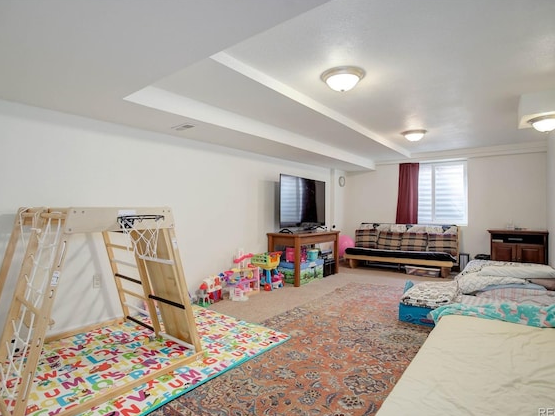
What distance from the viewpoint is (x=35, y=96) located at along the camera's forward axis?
2489 millimetres

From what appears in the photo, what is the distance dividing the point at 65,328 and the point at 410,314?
323cm

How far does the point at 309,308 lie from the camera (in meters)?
3.60

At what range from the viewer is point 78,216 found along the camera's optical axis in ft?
6.29

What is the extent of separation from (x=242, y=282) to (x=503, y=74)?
3462 millimetres

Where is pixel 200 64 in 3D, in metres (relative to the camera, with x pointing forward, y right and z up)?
(2.31, -0.56, 1.05)

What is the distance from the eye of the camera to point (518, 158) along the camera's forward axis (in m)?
5.44

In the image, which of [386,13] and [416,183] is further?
[416,183]

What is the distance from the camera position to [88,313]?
3.02 m

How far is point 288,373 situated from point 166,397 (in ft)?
2.61

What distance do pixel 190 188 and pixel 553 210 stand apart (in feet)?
16.1

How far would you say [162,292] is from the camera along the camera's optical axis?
2602mm

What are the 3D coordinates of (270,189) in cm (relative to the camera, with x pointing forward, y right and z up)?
(516, -11, 31)

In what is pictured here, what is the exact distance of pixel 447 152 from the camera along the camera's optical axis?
19.5 feet

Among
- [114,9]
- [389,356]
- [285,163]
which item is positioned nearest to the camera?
[114,9]

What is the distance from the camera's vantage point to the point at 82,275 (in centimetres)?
300

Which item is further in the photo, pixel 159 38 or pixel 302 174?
pixel 302 174

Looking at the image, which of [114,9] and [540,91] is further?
[540,91]

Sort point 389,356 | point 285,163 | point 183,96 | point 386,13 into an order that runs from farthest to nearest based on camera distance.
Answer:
point 285,163 > point 183,96 > point 389,356 > point 386,13

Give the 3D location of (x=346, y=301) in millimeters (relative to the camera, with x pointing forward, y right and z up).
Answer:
(3879, 861, -1161)

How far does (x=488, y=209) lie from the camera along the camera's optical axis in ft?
18.8

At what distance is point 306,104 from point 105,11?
203cm

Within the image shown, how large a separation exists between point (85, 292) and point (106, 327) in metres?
0.39
